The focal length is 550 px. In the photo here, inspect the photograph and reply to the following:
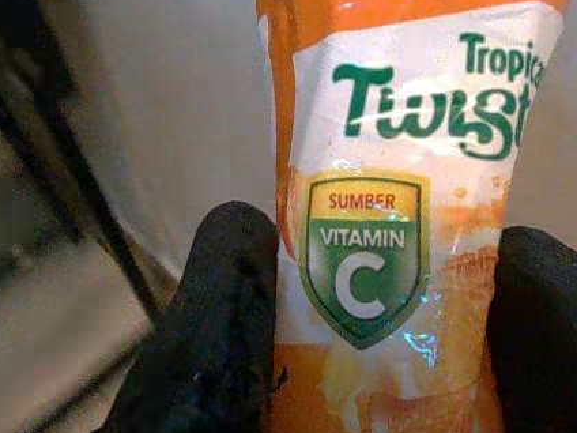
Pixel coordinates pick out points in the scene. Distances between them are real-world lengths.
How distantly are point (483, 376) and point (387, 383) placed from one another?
16mm

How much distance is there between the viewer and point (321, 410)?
0.234 ft

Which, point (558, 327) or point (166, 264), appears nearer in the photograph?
point (558, 327)

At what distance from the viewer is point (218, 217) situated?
86mm

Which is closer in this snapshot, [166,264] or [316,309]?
[316,309]

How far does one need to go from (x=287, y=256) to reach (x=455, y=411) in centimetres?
2.9

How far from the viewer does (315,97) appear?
0.237ft

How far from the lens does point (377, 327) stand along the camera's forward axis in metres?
0.069

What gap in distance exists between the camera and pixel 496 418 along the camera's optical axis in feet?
0.240

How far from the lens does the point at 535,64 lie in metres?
0.071

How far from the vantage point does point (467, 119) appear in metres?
0.069

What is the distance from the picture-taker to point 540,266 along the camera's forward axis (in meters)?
0.074

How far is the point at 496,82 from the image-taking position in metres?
0.069

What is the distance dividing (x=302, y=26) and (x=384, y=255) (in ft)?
0.106

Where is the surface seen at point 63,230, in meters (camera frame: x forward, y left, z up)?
(0.956, 0.372, -0.023)

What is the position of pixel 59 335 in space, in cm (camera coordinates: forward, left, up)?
(88.7, 34.9, -18.1)

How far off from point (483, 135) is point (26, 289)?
967mm

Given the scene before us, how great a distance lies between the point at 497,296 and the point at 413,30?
3.9cm

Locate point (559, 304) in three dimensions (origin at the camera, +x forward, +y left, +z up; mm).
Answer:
(69, -35, -11)
